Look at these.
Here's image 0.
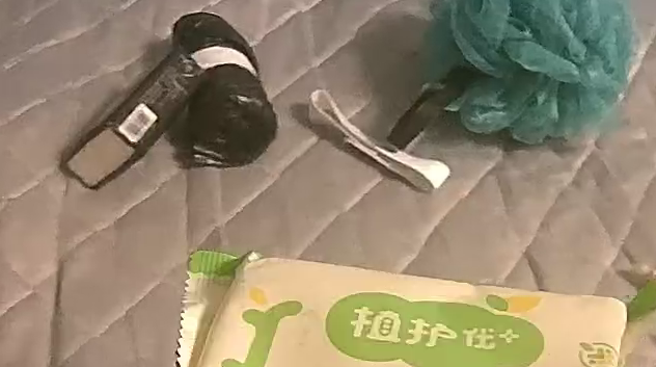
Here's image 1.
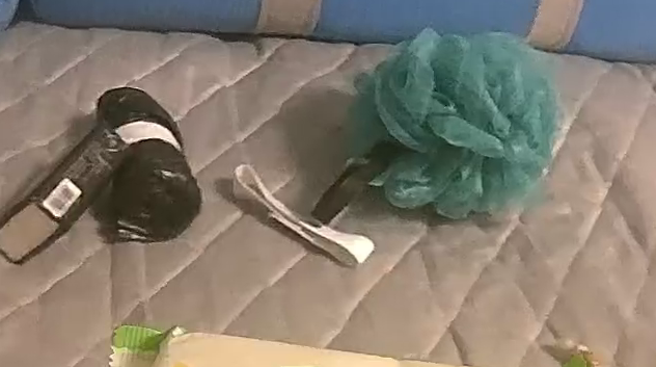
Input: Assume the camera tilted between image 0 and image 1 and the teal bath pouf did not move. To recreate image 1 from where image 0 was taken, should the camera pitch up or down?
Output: up
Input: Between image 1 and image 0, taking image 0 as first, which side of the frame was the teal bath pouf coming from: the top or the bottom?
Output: the top
